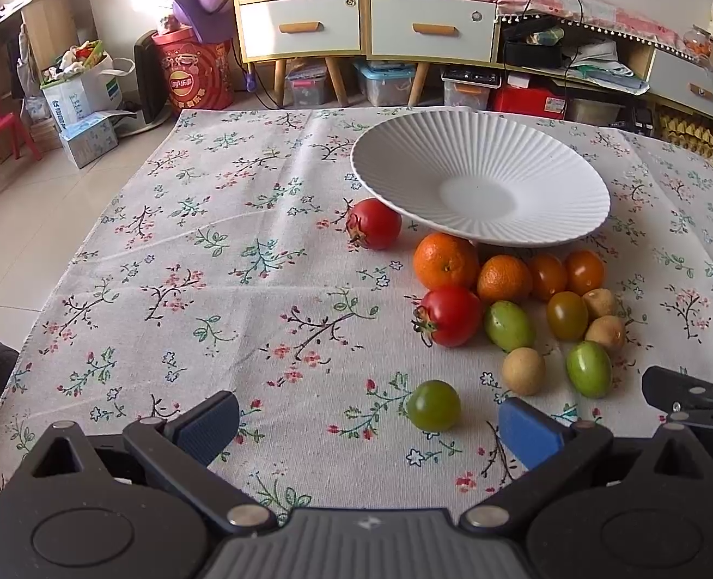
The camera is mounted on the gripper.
For pixel (x=497, y=62) and pixel (x=425, y=361), which is farther from the camera? Tell me briefly.
Of the pair pixel (x=497, y=62) and pixel (x=425, y=361), the one farther out is pixel (x=497, y=62).
How much distance separates the camera from pixel (x=58, y=275) in centimetres? No need to be exact. Tell me briefly.
Pixel (x=58, y=275) is at a depth of 81 centimetres.
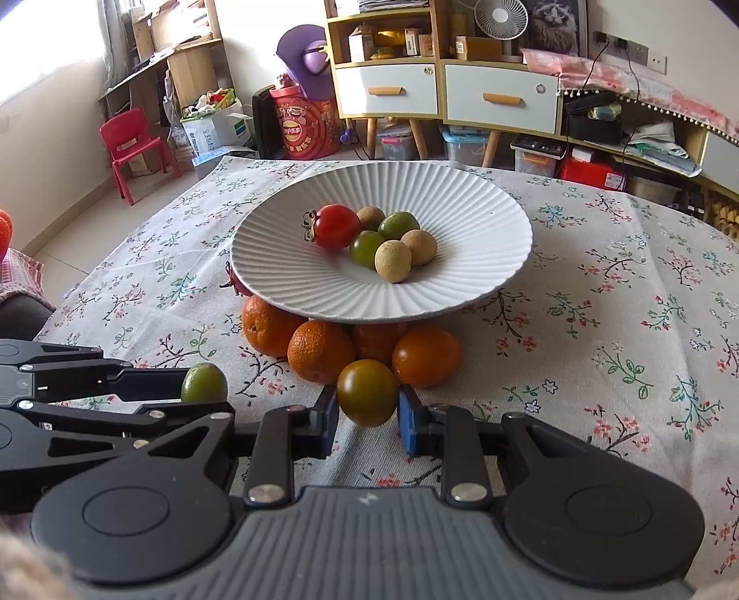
For pixel (x=130, y=114) and pixel (x=264, y=536), which is farther from the camera? Tell me briefly.
Of the pair pixel (x=130, y=114) and pixel (x=264, y=536), the one farther out is pixel (x=130, y=114).
How much distance separates the camera from pixel (x=583, y=65) in centimetres? No need to be exact. Tell me briefly.
Pixel (x=583, y=65) is at a depth of 68 centimetres.
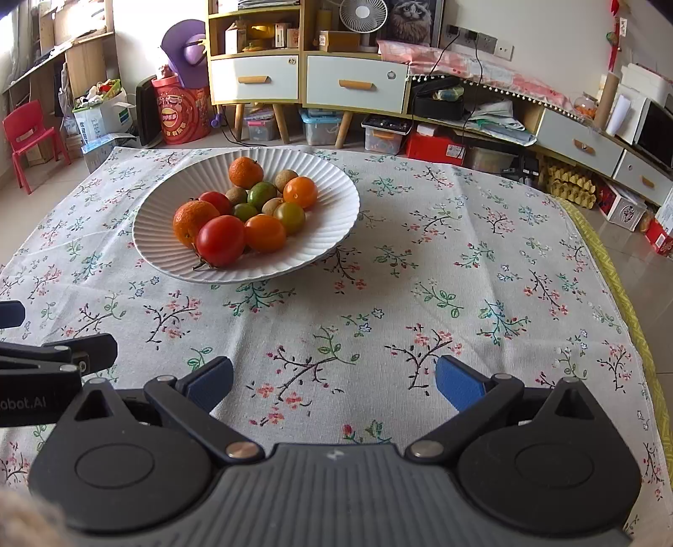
For pixel (x=171, y=424) and pixel (x=268, y=185), which is farther from the camera? Tell me briefly.
Of the pair pixel (x=171, y=424) and pixel (x=268, y=185), the one farther out is pixel (x=268, y=185).
How much distance separates the camera from pixel (x=464, y=317) in centimetres? No need to be exact. Tell me briefly.
Pixel (x=464, y=317) is at a depth of 23 centimetres.
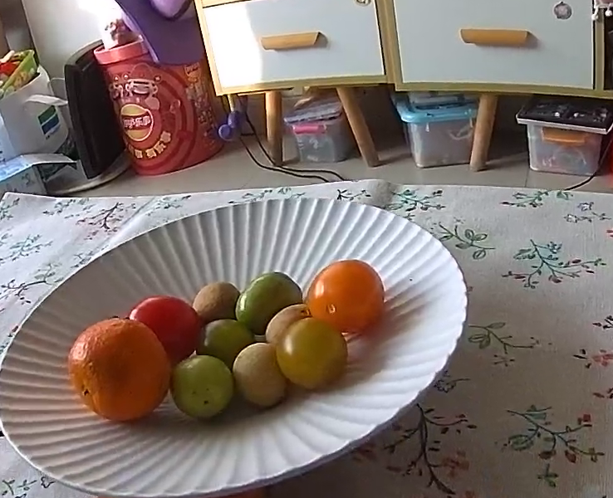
For pixel (x=421, y=88) and pixel (x=159, y=129), which is farther from the camera? Tell me briefly.
Of the pair pixel (x=421, y=88) and pixel (x=159, y=129), the one farther out is pixel (x=159, y=129).
How much distance separates the camera from pixel (x=72, y=215) in centimetres? No need to be exact. Tell me briefly.
Pixel (x=72, y=215) is at a depth of 51 centimetres.
